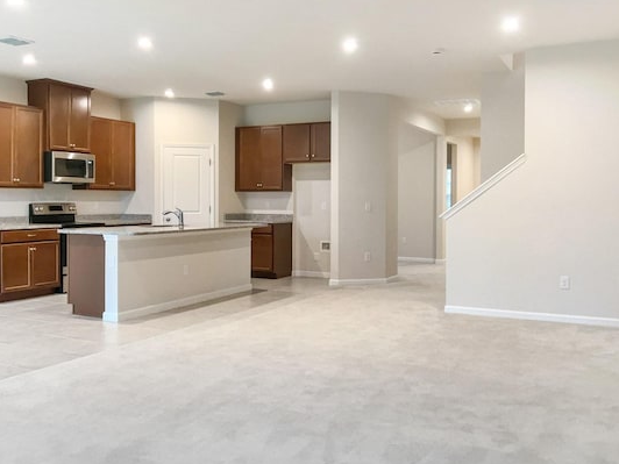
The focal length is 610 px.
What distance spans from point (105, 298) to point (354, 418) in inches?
137

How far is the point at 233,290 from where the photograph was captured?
24.8 ft

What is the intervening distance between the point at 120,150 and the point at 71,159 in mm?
1066

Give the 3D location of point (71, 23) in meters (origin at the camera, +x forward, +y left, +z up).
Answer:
(5.22, 2.07, 1.81)

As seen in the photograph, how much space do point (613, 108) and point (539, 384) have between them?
125 inches

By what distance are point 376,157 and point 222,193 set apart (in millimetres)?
2535

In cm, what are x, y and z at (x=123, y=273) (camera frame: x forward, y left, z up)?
(591, 181, -41)

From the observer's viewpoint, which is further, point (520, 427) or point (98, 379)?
point (98, 379)

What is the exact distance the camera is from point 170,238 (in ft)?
21.2

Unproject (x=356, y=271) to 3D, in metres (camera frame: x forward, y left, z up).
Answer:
(8.69, -0.67, -0.56)

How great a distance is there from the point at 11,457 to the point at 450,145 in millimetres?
10836

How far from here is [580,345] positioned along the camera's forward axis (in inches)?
199

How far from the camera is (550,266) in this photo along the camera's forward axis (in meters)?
6.11

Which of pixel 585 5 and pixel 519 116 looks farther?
pixel 519 116

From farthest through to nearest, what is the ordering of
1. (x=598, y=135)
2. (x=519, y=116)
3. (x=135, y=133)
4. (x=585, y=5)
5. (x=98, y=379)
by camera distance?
(x=135, y=133), (x=519, y=116), (x=598, y=135), (x=585, y=5), (x=98, y=379)

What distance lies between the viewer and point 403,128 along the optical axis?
1112 cm

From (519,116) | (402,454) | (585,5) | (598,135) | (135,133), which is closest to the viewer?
(402,454)

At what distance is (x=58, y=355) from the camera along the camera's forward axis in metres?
4.60

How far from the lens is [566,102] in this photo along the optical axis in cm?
601

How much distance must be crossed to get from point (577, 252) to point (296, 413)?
385 centimetres

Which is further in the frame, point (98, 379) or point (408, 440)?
point (98, 379)

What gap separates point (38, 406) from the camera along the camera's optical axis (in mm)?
3457

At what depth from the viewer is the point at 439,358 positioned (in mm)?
4592
